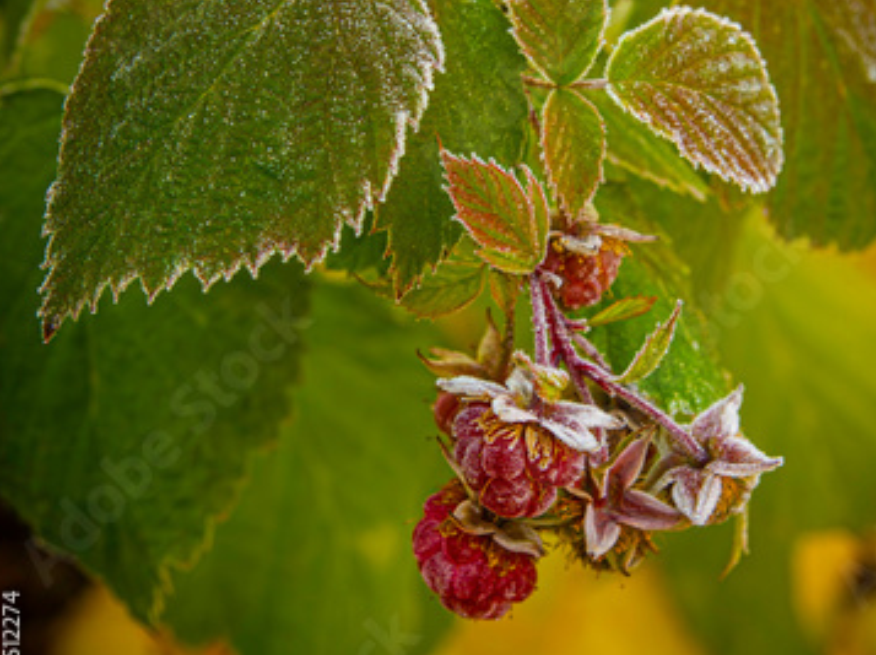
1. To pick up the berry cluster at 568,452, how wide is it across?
Approximately 5.0 centimetres
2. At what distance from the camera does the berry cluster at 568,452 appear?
Approximately 21.2 centimetres
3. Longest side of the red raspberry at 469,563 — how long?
Approximately 1.6 centimetres
